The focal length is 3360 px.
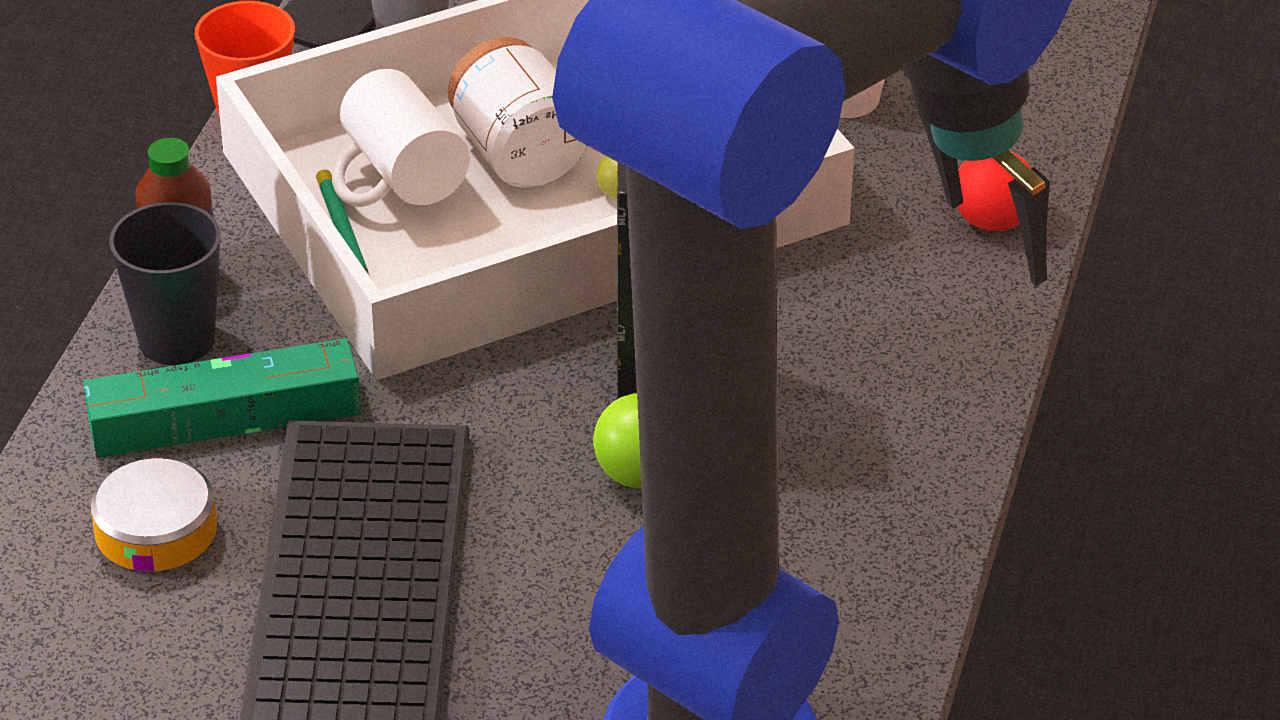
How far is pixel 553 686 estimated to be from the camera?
223.9 cm

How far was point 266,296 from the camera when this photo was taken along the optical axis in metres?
2.532

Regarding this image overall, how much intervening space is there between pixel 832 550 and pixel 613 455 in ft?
0.546

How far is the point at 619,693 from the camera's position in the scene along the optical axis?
2189 millimetres

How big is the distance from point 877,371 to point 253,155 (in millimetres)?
512

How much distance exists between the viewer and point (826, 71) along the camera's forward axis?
69.76 inches

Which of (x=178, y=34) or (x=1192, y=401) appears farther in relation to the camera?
(x=178, y=34)

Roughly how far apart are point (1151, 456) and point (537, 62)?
985 millimetres

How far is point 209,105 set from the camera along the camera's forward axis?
374.2cm

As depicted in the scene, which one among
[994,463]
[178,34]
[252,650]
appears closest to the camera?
[252,650]

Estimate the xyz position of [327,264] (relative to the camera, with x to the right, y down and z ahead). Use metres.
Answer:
(-0.232, -0.071, 2.486)

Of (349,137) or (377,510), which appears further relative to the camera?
(349,137)

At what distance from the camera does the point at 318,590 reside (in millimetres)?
2280

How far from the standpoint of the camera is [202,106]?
374.1 cm

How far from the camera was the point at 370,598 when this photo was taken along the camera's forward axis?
89.65 inches

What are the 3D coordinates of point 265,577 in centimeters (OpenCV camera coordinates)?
(-25.6, 14.9, 229.3)

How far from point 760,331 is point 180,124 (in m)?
1.937
